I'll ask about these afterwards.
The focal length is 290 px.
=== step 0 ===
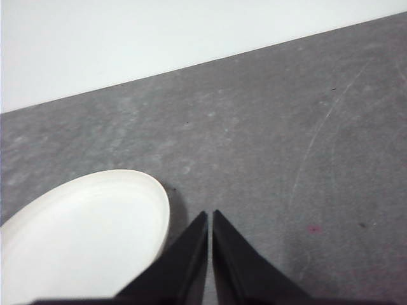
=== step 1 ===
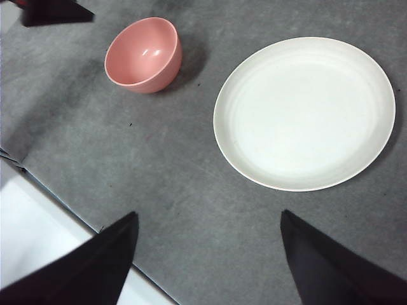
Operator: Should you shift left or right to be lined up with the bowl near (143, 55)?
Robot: Left.
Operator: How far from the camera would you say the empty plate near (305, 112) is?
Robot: 352mm.
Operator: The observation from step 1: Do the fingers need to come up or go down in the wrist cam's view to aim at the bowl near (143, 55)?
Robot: Up.
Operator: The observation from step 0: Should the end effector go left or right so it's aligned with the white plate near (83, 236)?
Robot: Left.
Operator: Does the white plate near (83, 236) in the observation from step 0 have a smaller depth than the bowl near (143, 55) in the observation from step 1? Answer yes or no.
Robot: Yes.
